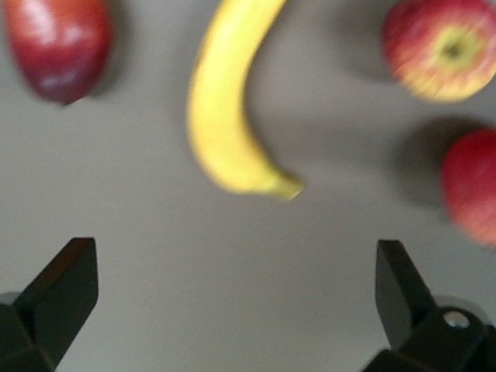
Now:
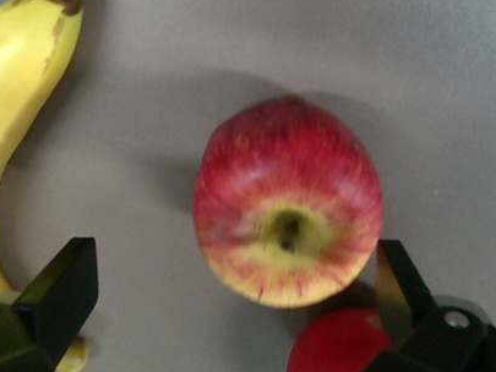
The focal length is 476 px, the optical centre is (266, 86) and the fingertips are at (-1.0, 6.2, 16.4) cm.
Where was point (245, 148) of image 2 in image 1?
[424, 3]
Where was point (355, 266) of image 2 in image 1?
[492, 67]
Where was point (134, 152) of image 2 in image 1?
[333, 36]
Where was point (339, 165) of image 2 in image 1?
[479, 6]
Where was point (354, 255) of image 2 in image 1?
[491, 61]
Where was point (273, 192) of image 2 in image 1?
[445, 23]
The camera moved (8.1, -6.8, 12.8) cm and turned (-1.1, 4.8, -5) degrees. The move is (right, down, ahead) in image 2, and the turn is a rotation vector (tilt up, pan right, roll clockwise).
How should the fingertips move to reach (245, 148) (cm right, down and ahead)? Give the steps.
Match in image 1: (424, 3)
Lens distortion: small
Corrected for the turn = (424, 3) rotated by (1.1, -4.8, 5) degrees = (388, 8)
Parallax in x = 388 − 245 = 143 px
Pixels from centre = 388 − 266 = 122 px
Depth = (focal length × move right − pixels from centre × move ahead) / parallax = (476 × 8.1 − 122 × 12.8) / 143 = (3855.6 − 1561.6) / 143 = 2294 / 143 = 16.0 cm
Right of the camera = (x − centre x) × depth / focal length = (245 − 266) × 16.0 / 476 = -0.7 cm
Down from the camera = (y − centre y) × depth / focal length = (148 − 86) × 16.0 / 476 = 2.1 cm
Offset = (right, down, depth) − fingertips = (-0.7, 2.1, 16.0) − (-1.0, 6.2, 16.4) = (0.3, -4.1, -0.4) cm
Between the fingers? no
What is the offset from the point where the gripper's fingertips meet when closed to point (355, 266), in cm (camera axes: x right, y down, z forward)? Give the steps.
Match in image 1: (492, 67)
Lens distortion: small
Corrected for the turn = (492, 67) rotated by (1.1, -4.8, 5) degrees = (446, 76)
Parallax in y = 76 − 266 = -190 px
Pixels from centre = 76 − 86 = -10 px
Depth = (focal length × move down − pixels from centre × move ahead) / parallax = (476 × (-6.8) − (-10) × 12.8) / (-190) = (-3236.8 − (-128)) / (-190) = -3108.8 / (-190) = 16.4 cm
Right of the camera = (x − centre x) × depth / focal length = (355 − 266) × 16.4 / 476 = 3.1 cm
Down from the camera = (y − centre y) × depth / focal length = (266 − 86) × 16.4 / 476 = 6.2 cm
Offset = (right, down, depth) − fingertips = (3.1, 6.2, 16.4) − (-1.0, 6.2, 16.4) = (4.1, 0.0, 0.0) cm
Between the fingers? maybe
